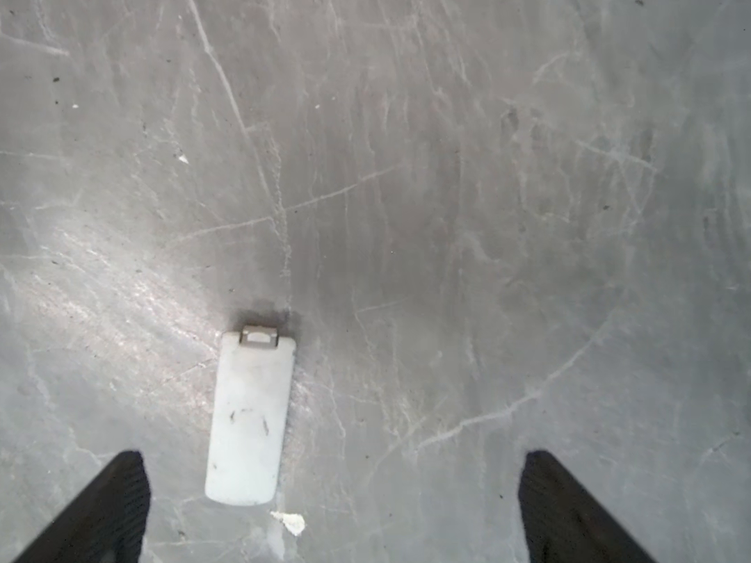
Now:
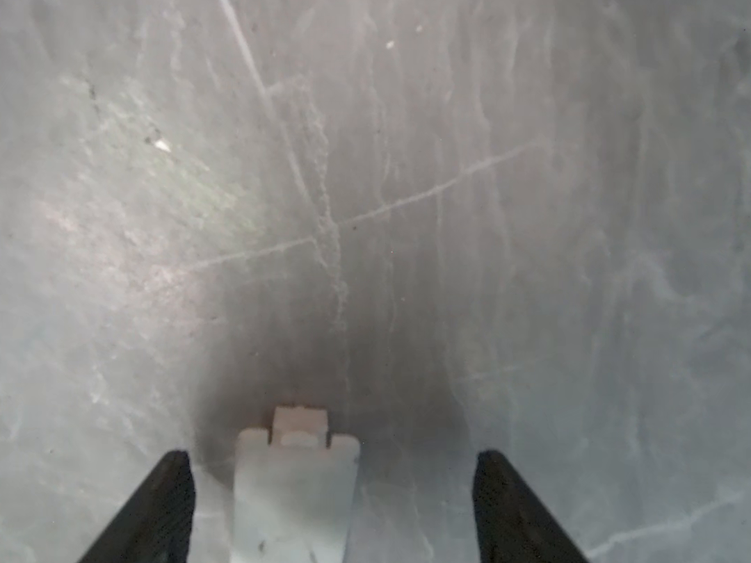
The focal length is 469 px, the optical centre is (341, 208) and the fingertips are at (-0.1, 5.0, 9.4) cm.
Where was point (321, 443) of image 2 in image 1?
[272, 342]
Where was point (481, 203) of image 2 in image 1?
[370, 198]
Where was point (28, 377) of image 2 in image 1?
[86, 303]
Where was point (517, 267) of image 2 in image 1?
[393, 239]
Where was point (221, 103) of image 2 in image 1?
[219, 136]
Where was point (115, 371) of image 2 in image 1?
[143, 300]
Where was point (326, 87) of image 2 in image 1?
[280, 129]
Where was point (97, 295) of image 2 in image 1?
[135, 250]
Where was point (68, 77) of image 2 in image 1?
[130, 117]
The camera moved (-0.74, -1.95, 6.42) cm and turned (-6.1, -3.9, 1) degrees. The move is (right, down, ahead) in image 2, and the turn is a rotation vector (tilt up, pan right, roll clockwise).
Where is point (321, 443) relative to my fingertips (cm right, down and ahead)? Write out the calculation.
In image 1: (272, 342)
Lens distortion: small
Without the rotation = (272, 342) rotated by (6.1, 3.9, -1) degrees = (307, 289)
Parallax in y = 289 - 443 = -154 px
Pixels from centre = 289 - 208 = 81 px
Depth = (focal length · move down - pixels from centre · move ahead) / parallax = (469 · (-1.95) - 81 · 6.42) / (-154) = (-914.55 - 520.02) / (-154) = -1434.57 / (-154) = 9.3 cm
Right of the camera ≈ -0.4 cm
Down from the camera ≈ 4.4 cm
From the fingertips = (right, down, depth) - fingertips = (-0.4, 4.4, 9.3) - (-0.1, 5.0, 9.4) = (-0.3, -0.6, -0.1) cm
Is that point where the fingertips would close? yes
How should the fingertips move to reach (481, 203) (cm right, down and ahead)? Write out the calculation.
In image 1: (370, 198)
Lens distortion: small
Without the rotation = (370, 198) rotated by (6.1, 3.9, -1) degrees = (402, 147)
Parallax in x = 402 - 481 = -79 px
Pixels from centre = 402 - 341 = 61 px
Depth = (focal length · move right - pixels from centre · move ahead) / parallax = (469 · (-0.74) - 61 · 6.42) / (-79) = (-347.06 - 391.62) / (-79) = -738.68 / (-79) = 9.4 cm
Right of the camera = (x - centre x) · depth / focal length = (481 - 341) · 9.4 / 469 = 2.8 cm
Down from the camera = (y - centre y) · depth / focal length = (203 - 208) · 9.4 / 469 = -0.1 cm
From the fingertips = (right, down, depth) - fingertips = (2.8, -0.1, 9.4) - (-0.1, 5.0, 9.4) = (2.9, -5.1, 0.0) cm
Is that point where the fingertips would close? no
